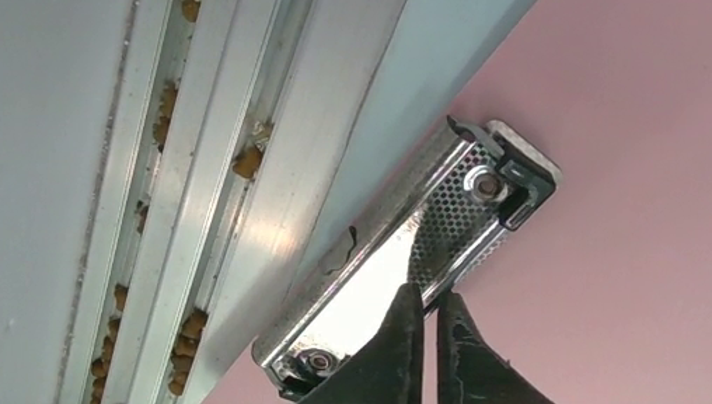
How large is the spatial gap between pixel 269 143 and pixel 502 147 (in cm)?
7.1

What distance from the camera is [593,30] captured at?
119 millimetres

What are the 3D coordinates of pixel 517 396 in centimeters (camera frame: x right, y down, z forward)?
(2.2, 2.7, 7.9)

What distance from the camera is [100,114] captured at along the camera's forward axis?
214 mm

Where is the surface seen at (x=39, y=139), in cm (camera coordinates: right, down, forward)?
(-9.0, -1.8, 18.8)

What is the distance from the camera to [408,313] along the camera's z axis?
4.82 inches

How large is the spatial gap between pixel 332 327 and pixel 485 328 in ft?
0.131

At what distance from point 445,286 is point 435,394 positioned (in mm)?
60

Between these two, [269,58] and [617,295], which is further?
[269,58]

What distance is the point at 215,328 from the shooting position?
0.682ft

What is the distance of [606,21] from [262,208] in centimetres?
10.8

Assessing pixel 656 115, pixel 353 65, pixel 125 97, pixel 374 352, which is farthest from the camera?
pixel 125 97

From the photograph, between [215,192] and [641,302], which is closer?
[641,302]

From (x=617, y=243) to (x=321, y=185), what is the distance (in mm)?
79

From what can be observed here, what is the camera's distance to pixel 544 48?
4.84 inches

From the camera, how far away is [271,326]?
168 mm

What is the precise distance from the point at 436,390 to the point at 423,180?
0.193ft

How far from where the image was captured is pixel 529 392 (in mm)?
80

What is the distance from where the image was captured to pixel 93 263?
250 millimetres

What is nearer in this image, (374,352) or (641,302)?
(374,352)

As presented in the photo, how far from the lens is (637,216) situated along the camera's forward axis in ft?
0.433

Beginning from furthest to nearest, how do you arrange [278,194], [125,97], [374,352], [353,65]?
[125,97]
[278,194]
[353,65]
[374,352]

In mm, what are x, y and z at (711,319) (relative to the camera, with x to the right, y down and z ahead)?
(88, 29, 138)
